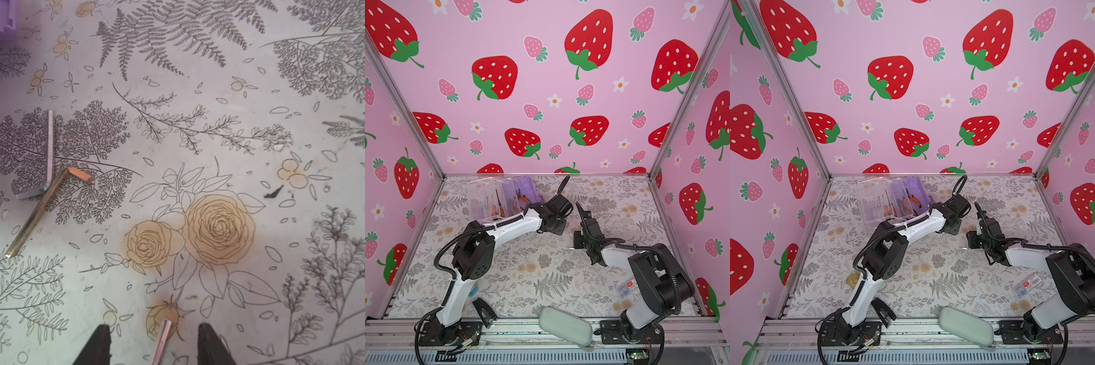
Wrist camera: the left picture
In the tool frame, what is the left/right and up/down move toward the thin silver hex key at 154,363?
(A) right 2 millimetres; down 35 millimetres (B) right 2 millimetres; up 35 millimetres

(A) right 2 millimetres; down 35 millimetres

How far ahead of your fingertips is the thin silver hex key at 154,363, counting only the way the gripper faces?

12 millimetres.

